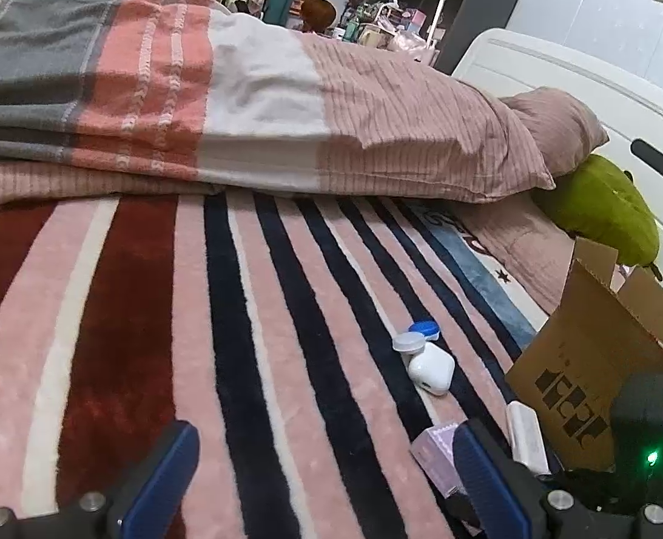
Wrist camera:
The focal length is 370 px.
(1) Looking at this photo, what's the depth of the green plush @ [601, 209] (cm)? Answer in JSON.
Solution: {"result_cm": 64.0}
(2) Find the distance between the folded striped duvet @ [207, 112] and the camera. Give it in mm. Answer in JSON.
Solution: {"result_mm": 418}
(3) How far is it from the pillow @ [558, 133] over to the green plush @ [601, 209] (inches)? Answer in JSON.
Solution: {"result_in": 7.4}
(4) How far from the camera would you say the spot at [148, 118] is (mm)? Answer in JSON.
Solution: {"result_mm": 377}
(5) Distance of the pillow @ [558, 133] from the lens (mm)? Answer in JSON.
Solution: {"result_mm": 609}
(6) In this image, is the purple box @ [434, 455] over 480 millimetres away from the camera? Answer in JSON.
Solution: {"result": false}
